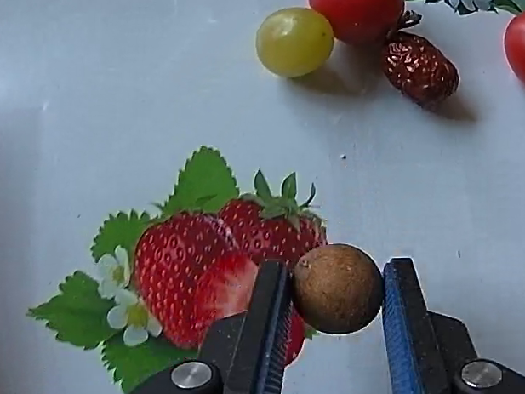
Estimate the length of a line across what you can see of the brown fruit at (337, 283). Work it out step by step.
Physical size ≈ 2.0 cm
Edge pixels: (336, 243), (340, 334)
Size in pixels = √((340 - 336)² + (334 - 243)²) = 91 px
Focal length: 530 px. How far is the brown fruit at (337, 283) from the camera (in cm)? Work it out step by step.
Distance from the camera = focal length × physical size / size in pixels = 530 × 2.0 / 91 = 11.6 cm
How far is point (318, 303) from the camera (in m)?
0.108
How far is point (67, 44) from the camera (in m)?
0.170
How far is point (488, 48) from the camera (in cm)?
19.9
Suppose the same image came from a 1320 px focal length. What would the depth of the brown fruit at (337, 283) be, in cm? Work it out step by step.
Distance from the camera = focal length × physical size / size in pixels = 1320 × 2.0 / 91 = 29.0 cm
